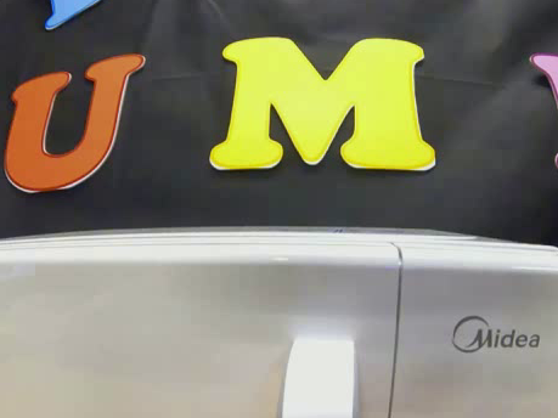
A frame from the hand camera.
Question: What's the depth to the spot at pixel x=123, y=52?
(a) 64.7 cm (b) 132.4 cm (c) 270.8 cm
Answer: (a) 64.7 cm

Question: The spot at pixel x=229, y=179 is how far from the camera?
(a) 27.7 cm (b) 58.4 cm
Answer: (b) 58.4 cm

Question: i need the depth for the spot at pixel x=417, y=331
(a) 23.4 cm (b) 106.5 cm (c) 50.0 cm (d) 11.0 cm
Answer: (d) 11.0 cm

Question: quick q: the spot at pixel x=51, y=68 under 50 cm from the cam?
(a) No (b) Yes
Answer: (a) No

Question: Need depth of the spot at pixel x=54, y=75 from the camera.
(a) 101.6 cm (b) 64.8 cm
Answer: (b) 64.8 cm

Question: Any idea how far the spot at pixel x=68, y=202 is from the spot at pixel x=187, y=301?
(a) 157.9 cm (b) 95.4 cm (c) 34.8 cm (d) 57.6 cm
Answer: (d) 57.6 cm

